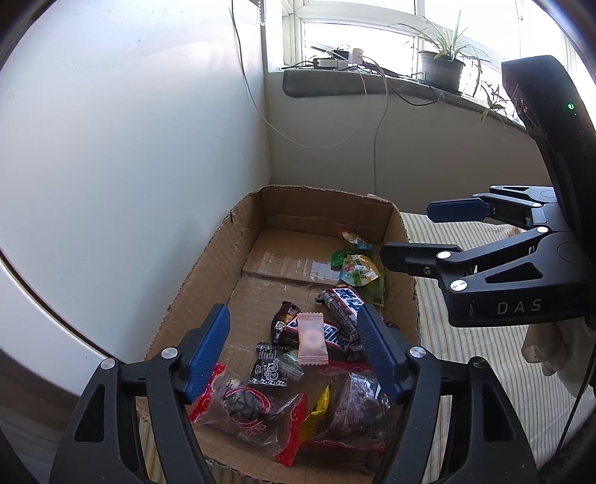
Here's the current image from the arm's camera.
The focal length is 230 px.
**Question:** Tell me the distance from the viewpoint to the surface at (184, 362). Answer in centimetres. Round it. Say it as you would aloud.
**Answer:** seven centimetres

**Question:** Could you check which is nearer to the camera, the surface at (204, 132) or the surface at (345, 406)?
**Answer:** the surface at (345, 406)

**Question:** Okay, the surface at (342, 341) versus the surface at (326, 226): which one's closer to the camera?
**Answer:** the surface at (342, 341)

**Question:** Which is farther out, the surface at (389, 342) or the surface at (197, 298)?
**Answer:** the surface at (197, 298)

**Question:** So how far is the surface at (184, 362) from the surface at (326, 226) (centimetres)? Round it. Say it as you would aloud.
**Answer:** twenty-three centimetres

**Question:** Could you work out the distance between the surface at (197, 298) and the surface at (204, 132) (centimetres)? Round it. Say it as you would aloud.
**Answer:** twenty-one centimetres

